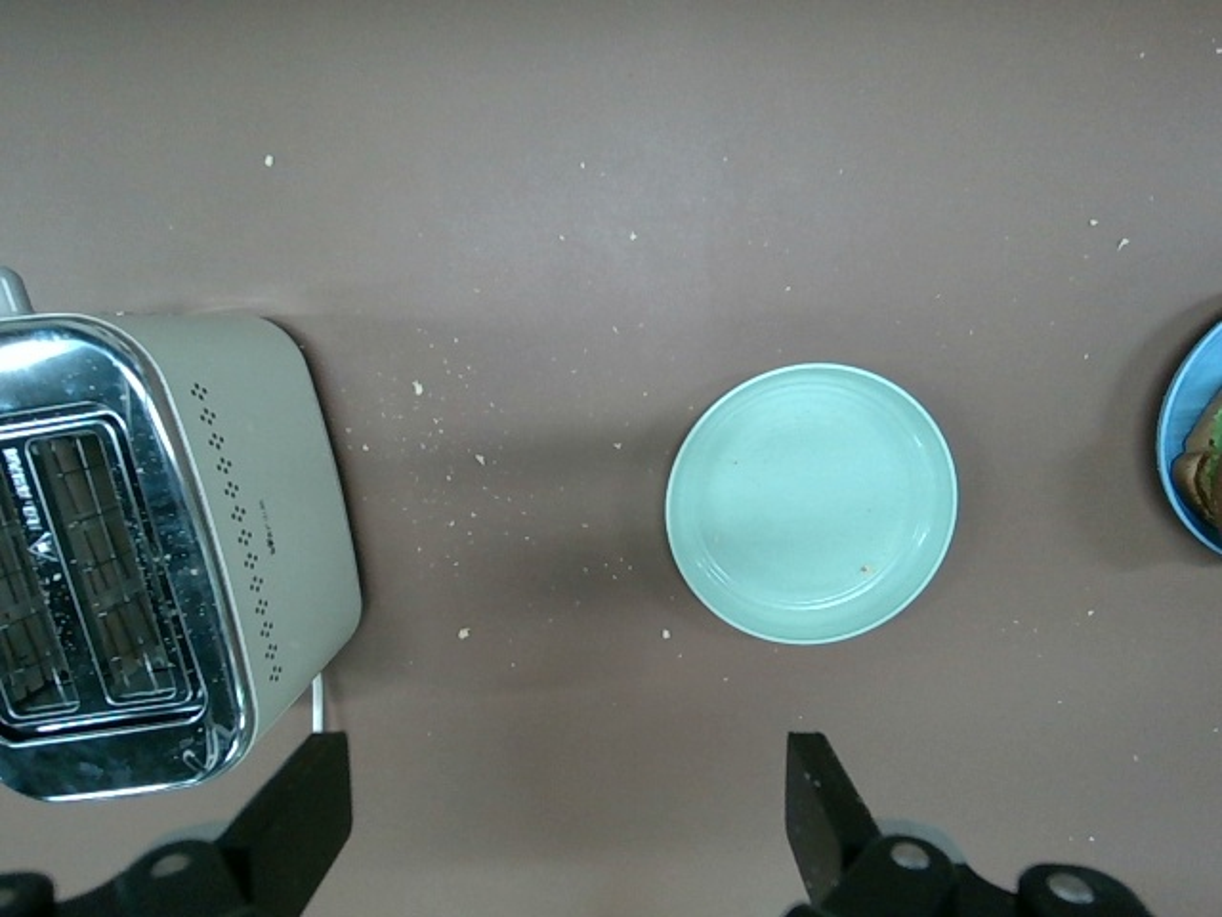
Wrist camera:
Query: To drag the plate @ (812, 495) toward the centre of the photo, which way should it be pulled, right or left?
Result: left
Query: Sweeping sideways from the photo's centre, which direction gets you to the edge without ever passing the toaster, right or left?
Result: right
